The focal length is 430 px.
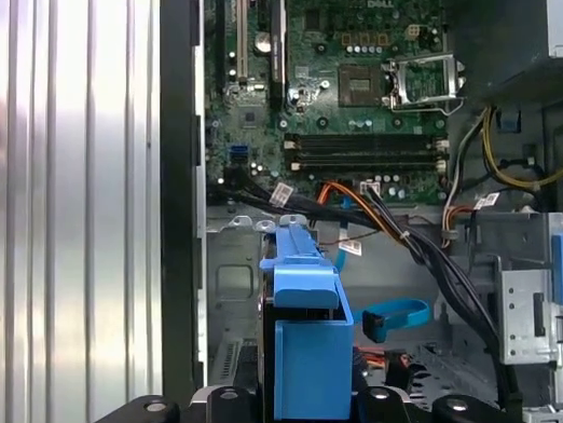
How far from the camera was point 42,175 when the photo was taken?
0.423 m

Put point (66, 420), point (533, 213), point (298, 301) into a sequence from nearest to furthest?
1. point (298, 301)
2. point (533, 213)
3. point (66, 420)

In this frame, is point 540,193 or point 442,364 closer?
point 442,364

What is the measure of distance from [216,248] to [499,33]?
1.030ft

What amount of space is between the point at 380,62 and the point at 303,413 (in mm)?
384

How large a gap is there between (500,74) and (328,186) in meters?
0.167

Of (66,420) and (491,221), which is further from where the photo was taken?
(66,420)

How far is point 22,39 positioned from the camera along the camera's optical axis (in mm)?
424

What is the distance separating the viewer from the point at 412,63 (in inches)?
16.77

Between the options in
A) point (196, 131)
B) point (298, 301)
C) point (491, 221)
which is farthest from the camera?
point (491, 221)

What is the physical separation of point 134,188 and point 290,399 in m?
0.359

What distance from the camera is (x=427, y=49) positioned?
0.427 meters

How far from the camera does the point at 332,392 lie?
11.2 cm

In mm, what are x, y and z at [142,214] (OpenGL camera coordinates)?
(-140, -3, -429)

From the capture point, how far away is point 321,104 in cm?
42.2

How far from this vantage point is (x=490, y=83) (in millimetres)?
363

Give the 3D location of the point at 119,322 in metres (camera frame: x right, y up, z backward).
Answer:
(-0.163, -0.111, -0.426)

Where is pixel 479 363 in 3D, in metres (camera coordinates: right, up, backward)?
(0.172, -0.132, -0.379)

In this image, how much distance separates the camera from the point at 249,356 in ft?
1.218

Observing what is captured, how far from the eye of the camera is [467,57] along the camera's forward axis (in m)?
0.397

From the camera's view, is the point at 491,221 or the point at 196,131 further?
the point at 491,221

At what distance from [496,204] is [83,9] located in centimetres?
43.7

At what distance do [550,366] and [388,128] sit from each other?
0.241 metres
